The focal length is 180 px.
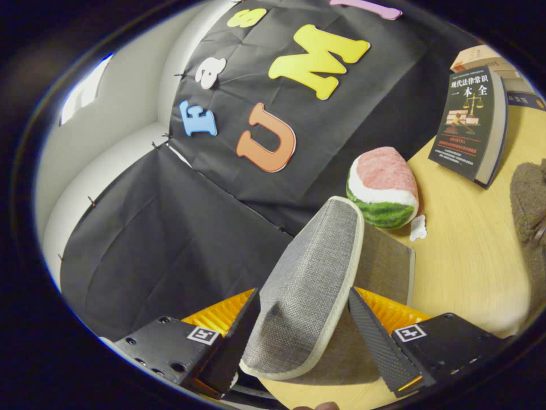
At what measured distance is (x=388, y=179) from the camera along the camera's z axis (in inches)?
11.25

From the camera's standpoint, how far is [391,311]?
0.257 ft

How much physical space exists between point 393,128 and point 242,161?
2.492 feet

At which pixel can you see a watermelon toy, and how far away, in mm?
(383, 188), 283 mm

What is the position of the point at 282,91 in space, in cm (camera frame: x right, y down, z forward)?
(1.0, -53.9, 62.1)

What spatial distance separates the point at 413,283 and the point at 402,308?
16.6cm

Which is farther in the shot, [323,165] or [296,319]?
[323,165]

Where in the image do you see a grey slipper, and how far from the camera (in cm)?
(312, 284), 12.7 cm

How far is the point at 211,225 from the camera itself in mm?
1052

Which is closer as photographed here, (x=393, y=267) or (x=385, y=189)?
(x=393, y=267)

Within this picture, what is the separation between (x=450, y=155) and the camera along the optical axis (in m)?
0.205

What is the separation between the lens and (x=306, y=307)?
0.112m

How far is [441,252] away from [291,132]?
0.723 meters

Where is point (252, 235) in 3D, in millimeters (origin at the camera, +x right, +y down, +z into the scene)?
(-124, 199, 1046)

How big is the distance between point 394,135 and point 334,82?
319 millimetres

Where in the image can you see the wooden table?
[468,268]

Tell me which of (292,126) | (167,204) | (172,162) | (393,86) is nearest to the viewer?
(393,86)

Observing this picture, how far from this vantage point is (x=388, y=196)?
0.268 meters

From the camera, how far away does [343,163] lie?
67.8 cm

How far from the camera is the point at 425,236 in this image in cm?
22.4
